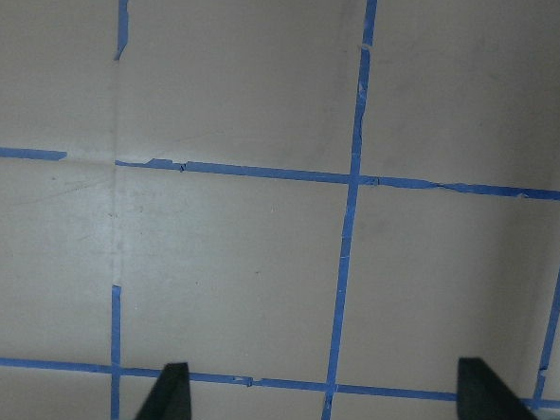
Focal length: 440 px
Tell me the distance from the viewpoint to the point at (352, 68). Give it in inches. 17.3 inches
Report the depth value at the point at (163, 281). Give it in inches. 19.1 inches
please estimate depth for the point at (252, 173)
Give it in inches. 18.1 inches
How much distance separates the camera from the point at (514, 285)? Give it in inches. 18.7 inches
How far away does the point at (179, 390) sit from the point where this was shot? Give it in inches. 5.2 inches
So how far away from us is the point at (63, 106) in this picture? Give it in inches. 17.9 inches
